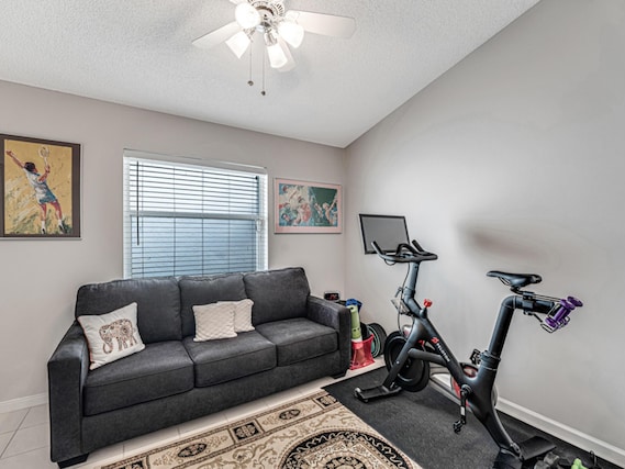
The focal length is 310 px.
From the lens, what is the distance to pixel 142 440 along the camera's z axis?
2.11 metres

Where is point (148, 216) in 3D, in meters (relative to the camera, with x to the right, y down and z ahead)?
(-1.55, -0.17, 3.02)

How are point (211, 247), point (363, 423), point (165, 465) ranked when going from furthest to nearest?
point (211, 247), point (363, 423), point (165, 465)

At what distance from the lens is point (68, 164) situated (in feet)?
8.62

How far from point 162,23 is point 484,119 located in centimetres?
251

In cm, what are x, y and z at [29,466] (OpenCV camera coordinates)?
(-165, 135, 189)

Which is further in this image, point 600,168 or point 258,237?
point 258,237

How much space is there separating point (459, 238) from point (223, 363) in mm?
2211

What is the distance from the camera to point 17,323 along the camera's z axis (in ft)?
8.19

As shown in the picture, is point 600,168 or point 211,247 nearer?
point 600,168

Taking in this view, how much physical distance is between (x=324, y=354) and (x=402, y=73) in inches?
104

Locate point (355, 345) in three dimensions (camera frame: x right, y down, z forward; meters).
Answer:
(0.44, 1.14, 3.17)

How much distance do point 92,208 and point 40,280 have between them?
680 millimetres

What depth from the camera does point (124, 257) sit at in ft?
9.51

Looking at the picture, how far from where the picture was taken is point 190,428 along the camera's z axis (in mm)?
2222

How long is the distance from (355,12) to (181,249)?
2.56m

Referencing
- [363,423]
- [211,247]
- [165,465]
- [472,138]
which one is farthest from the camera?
[211,247]

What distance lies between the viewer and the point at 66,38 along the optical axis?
2128mm

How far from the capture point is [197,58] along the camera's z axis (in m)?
2.40

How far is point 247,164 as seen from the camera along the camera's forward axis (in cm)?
347

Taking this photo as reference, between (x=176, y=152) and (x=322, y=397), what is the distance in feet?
8.60

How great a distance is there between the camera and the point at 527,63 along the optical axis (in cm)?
227

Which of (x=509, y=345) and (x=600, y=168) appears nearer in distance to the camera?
(x=600, y=168)
